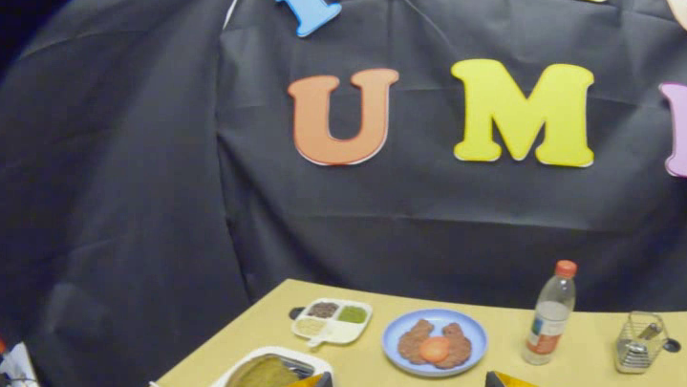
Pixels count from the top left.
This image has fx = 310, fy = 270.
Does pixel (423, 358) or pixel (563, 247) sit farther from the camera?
Looks like pixel (563, 247).

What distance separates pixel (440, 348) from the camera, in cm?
The depth is 46.6 cm.

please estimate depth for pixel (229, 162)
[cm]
Around 96.5 cm.

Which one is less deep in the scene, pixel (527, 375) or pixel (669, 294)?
Pixel (527, 375) is nearer the lens.

